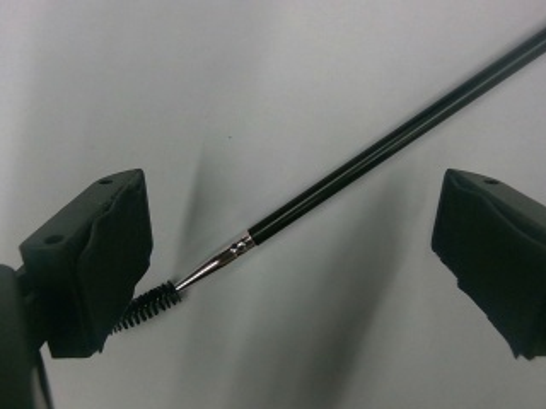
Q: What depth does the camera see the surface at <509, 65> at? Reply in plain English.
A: The camera sees the surface at <509, 65> at a depth of 10.8 centimetres.
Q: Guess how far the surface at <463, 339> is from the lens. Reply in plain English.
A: The camera is separated from the surface at <463, 339> by 12.3 centimetres.
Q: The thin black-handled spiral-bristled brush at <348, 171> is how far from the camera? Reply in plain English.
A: Along the camera's viewing axis, the thin black-handled spiral-bristled brush at <348, 171> is 11.4 centimetres out.
